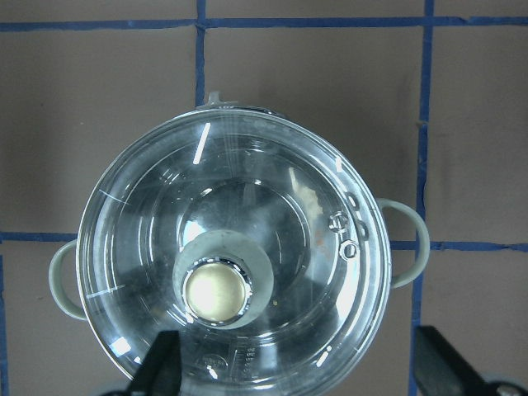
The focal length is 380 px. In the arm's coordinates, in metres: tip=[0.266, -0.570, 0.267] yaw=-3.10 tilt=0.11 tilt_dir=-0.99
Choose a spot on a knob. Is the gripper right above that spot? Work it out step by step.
Knob: pixel (215, 289)
Where the gripper would land: (292, 253)
Gap right in the picture ≈ -0.047 m
Gap up in the picture ≈ 0.002 m
Picture right, in the arm's axes = (cos(yaw), sin(yaw)) = (cos(-3.10), sin(-3.10)) = (-0.999, -0.042)
Picture up, in the arm's axes = (-sin(yaw), cos(yaw)) = (0.042, -0.999)
Move = gap right · picture right + gap up · picture up = -0.047 · (-0.999, -0.042) + 0.002 · (0.042, -0.999) = (0.047, 0.000) m
Goal = tip + move = (0.266, -0.570) + (0.047, 0.000) = (0.313, -0.570) m
Length of the move = √(0.047² + 0.000²) = 0.047 m
Lined up (within 0.02 m)? 0.047 ≥ 0.02, so no
